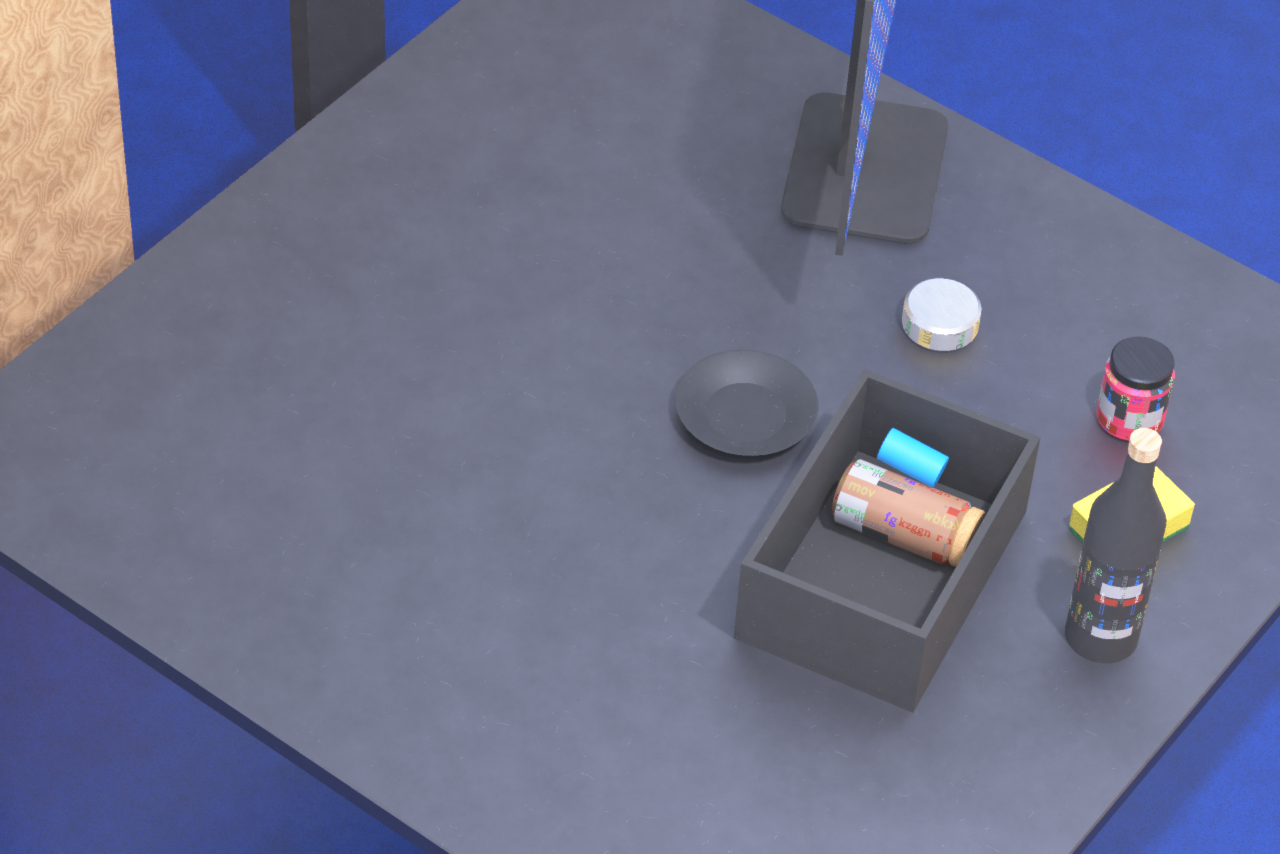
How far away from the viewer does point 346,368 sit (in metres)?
3.776

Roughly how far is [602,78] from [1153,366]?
0.794m

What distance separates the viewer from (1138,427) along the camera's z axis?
3.731 metres

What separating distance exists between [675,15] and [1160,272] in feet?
2.231

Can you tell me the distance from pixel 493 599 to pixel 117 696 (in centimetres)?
95.6

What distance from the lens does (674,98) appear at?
13.399ft

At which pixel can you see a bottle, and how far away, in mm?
(1118, 559), 3428 mm

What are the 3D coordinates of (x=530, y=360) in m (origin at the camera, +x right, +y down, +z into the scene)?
(-0.119, -0.072, 3.796)

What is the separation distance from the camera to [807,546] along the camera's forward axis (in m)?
3.633

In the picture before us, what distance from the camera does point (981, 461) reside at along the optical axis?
3644mm

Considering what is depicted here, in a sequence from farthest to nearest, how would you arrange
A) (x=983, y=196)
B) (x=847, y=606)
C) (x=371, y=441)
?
(x=983, y=196) → (x=371, y=441) → (x=847, y=606)

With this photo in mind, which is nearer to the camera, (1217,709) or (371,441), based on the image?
(371,441)

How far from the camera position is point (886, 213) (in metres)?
3.957

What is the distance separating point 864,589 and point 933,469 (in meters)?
0.143

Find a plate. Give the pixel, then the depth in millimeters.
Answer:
(747, 402), 3763 millimeters

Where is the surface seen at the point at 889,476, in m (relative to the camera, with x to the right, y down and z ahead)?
(0.258, 0.051, 3.610)

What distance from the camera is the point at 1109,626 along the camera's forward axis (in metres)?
3.505

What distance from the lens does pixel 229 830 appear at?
13.908 ft

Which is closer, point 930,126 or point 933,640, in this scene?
point 933,640
